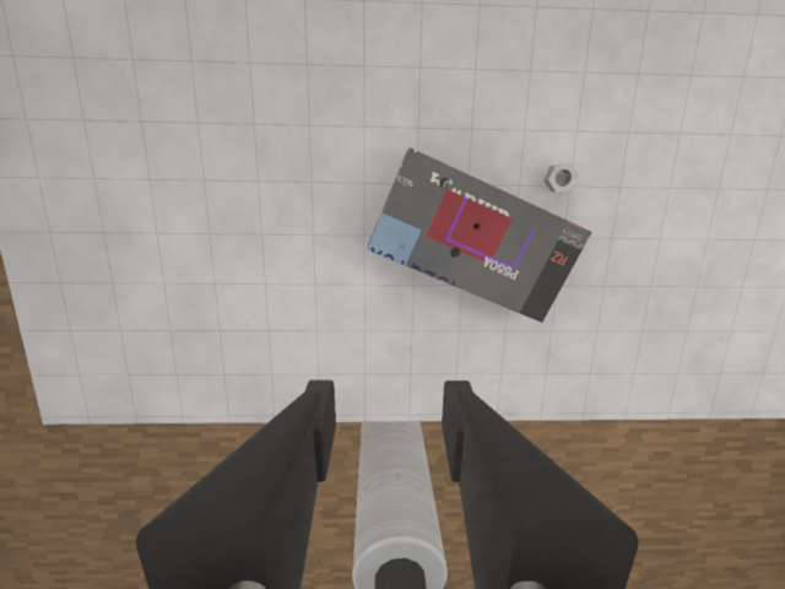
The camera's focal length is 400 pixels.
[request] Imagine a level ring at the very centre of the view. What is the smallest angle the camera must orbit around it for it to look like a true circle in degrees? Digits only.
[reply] 16
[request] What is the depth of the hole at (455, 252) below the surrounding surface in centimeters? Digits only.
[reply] 0.5
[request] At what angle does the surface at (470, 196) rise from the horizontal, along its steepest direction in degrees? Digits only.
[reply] 0
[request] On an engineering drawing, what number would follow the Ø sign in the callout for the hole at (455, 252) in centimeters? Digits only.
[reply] 0.8
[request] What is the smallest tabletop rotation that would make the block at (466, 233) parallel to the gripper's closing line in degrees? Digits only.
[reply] 23
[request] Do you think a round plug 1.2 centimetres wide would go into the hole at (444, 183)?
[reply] No.
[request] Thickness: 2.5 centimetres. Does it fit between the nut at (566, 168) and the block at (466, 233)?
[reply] No.
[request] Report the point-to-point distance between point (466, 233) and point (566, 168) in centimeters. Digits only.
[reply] 8.9
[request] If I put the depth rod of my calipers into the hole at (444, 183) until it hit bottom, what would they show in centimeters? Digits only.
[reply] 0.4
